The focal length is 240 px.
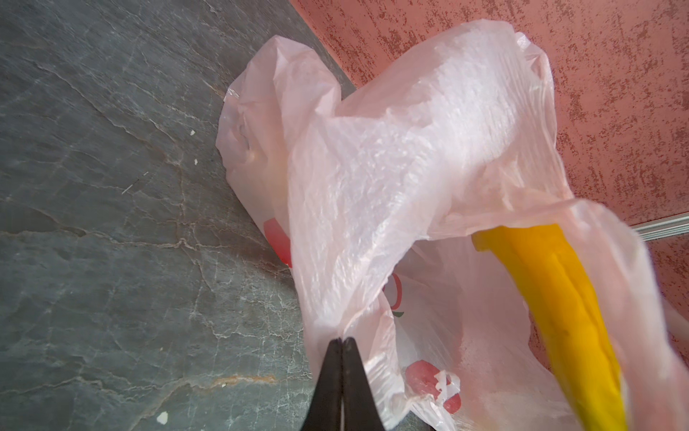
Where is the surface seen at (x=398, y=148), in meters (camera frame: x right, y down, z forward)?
(0.021, -0.023, 0.092)

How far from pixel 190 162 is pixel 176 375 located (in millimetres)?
159

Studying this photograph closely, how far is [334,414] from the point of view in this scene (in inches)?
2.46

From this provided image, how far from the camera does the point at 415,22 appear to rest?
0.453 metres

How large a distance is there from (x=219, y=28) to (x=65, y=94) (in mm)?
191

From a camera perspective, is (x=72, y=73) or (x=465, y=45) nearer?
(x=465, y=45)

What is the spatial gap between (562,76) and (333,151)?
0.606 m

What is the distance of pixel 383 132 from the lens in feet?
0.299

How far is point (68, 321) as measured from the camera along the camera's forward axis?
5.54 inches

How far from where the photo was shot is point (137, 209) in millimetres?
182

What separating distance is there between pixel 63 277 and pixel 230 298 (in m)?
0.100

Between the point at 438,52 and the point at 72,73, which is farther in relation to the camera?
the point at 72,73

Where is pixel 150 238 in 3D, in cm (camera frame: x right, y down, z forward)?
(-14.3, 1.7, 18.1)

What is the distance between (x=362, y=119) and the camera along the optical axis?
92 millimetres

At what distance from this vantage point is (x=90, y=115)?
180 mm

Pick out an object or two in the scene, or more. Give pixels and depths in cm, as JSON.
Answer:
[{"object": "plastic bag", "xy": [372, 168], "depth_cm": 9.0}]

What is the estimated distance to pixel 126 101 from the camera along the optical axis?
0.658 feet

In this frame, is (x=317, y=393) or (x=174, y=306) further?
(x=174, y=306)
